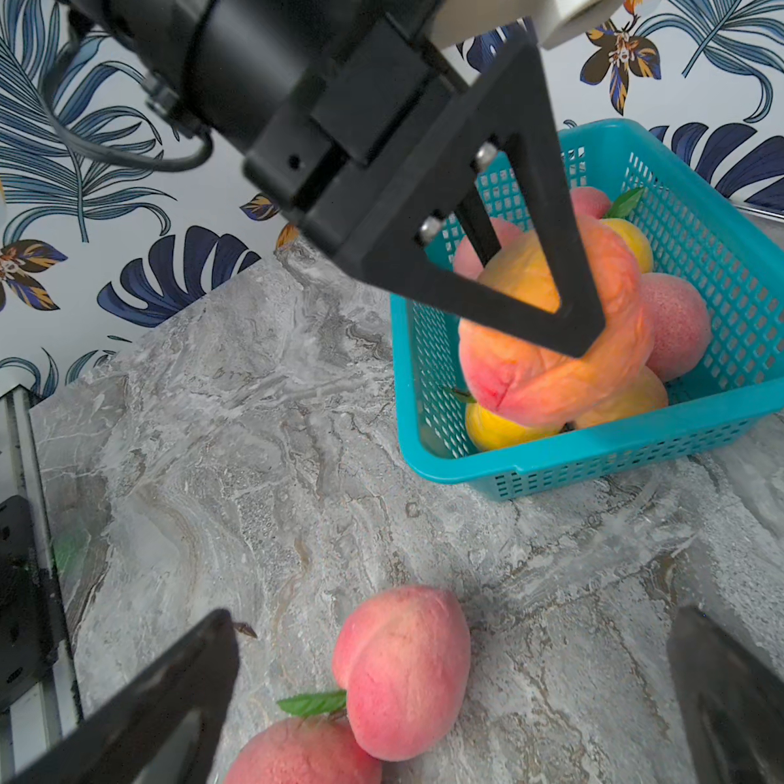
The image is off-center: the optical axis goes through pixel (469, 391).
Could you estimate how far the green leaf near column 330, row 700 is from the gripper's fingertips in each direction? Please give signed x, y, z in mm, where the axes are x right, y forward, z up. (-68, 138, -107)
